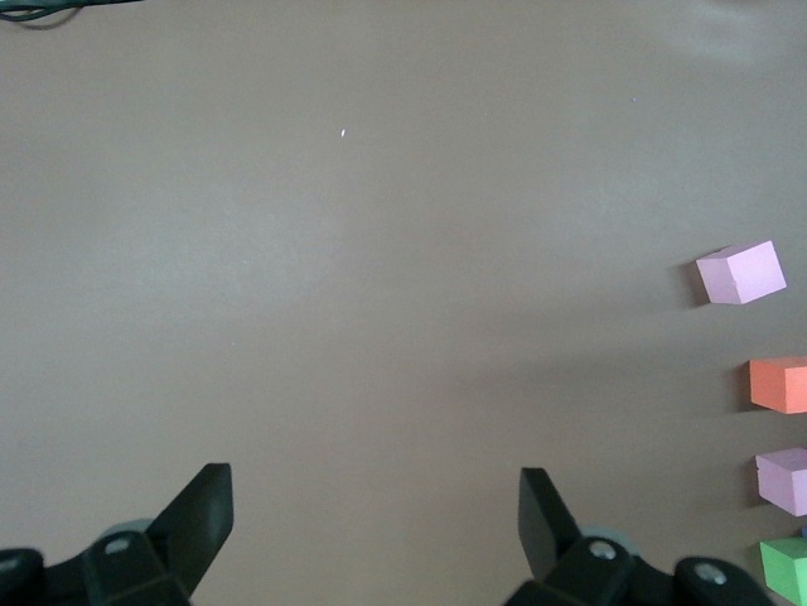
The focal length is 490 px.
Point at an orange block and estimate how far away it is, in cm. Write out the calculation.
Position in the image: (777, 378)
Opposite edges: (778, 359), (778, 410)
Apparent size = 410 - 359 = 51 px
True size: about 6.6 cm
Depth = focal length * true size / apparent size = 490 * 6.6 / 51 = 63.4 cm
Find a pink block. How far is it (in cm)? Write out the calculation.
Position in the image: (779, 470)
Opposite edges: (781, 451), (781, 506)
Apparent size = 506 - 451 = 55 px
True size: about 7.1 cm
Depth = focal length * true size / apparent size = 490 * 7.1 / 55 = 63.3 cm
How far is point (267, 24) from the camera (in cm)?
61.6
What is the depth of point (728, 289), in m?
0.610
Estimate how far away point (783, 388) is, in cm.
60.4
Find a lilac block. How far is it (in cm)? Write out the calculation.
Position in the image: (740, 274)
Opposite edges: (732, 247), (750, 300)
Apparent size = sqrt((750 - 732)^2 + (300 - 247)^2) = 56 px
True size: about 7.0 cm
Depth = focal length * true size / apparent size = 490 * 7.0 / 56 = 61.2 cm
